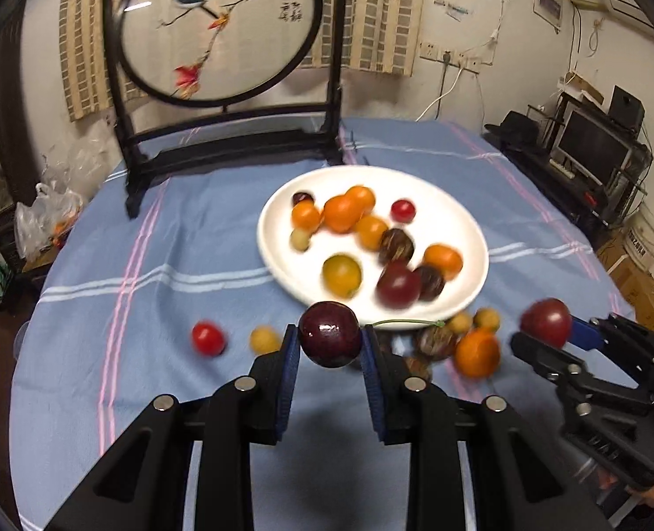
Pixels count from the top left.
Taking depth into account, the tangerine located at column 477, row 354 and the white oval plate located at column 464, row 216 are 0.190 meters apart.
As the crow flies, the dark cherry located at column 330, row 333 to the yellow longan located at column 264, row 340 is 0.114 meters.
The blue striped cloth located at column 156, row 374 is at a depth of 0.186 meters.
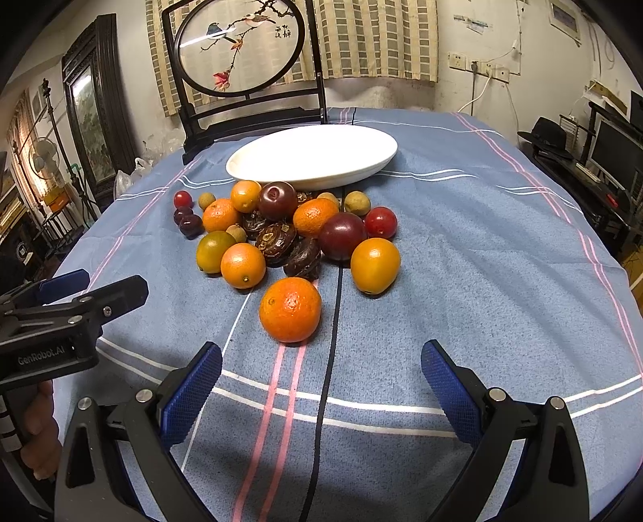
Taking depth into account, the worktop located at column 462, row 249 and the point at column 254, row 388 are 0.200 meters apart.
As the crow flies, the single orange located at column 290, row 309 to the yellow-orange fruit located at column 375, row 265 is 0.064 meters.
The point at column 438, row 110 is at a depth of 0.917 meters.
